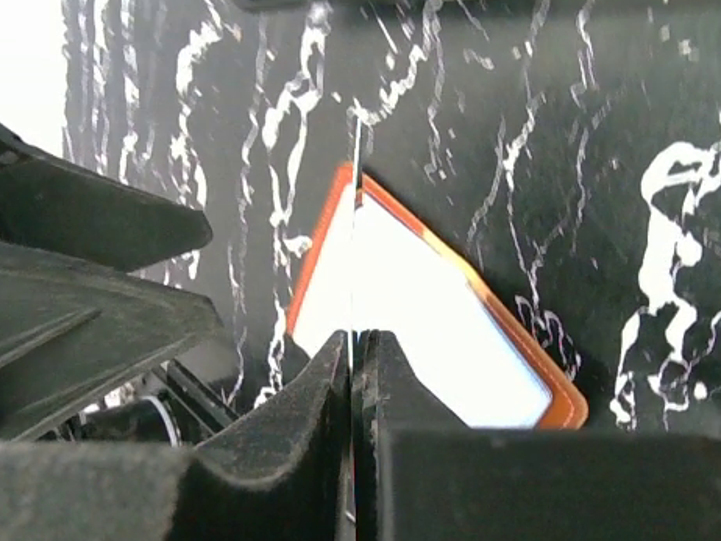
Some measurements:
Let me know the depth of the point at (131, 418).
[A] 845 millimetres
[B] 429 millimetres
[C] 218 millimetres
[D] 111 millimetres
B
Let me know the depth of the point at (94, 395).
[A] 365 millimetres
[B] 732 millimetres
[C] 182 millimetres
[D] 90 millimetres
C
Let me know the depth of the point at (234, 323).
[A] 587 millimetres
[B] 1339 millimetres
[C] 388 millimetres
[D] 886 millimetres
C
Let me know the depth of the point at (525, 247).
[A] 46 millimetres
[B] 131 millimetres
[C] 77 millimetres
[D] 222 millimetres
D
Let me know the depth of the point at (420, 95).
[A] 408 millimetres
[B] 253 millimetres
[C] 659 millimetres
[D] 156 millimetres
B
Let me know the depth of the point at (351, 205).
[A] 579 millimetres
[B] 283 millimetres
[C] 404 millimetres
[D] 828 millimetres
B
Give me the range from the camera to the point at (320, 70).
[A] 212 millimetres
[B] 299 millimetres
B
